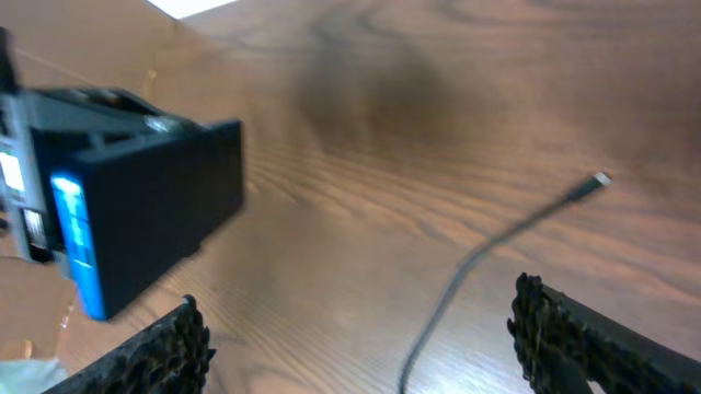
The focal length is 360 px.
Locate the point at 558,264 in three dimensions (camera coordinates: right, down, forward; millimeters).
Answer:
(157, 51, 262)

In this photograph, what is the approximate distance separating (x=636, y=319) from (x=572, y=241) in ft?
0.20

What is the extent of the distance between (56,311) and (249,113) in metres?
0.65

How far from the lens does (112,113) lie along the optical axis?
7.71 inches

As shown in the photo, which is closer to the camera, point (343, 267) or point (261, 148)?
point (343, 267)

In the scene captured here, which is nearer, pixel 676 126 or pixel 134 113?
pixel 134 113

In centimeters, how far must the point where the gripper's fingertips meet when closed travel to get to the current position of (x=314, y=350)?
30.5

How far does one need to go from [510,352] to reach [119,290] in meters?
0.26

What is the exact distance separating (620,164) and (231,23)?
0.66 m

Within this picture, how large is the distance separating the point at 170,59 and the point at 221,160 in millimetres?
698

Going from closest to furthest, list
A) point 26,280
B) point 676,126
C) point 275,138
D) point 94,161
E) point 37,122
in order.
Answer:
1. point 94,161
2. point 37,122
3. point 676,126
4. point 275,138
5. point 26,280

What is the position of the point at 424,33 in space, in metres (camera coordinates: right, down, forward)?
(0.085, -0.179, 0.391)

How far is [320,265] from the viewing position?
0.39 metres

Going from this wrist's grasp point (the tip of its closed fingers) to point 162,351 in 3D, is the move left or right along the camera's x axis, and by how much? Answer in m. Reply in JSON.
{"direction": "left", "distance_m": 0.038}

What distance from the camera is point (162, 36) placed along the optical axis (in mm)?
836

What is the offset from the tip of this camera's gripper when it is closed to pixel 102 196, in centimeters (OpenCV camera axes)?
(-10.5, -3.4, 5.6)

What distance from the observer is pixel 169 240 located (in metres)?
0.20

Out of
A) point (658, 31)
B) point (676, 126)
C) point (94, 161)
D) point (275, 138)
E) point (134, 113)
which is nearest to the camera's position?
point (94, 161)

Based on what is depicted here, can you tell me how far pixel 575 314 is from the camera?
0.07 metres

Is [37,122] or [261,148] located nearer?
[37,122]

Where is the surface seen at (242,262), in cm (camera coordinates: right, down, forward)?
(-13.9, 8.9, 47.2)

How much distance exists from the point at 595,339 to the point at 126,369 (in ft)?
0.28

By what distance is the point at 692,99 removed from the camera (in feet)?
0.79

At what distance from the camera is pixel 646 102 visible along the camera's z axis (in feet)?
0.84

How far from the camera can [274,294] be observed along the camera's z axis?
42.4 cm

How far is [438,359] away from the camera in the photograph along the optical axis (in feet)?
0.97

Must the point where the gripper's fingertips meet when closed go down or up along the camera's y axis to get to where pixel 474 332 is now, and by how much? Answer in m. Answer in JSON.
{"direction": "down", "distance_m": 0.075}
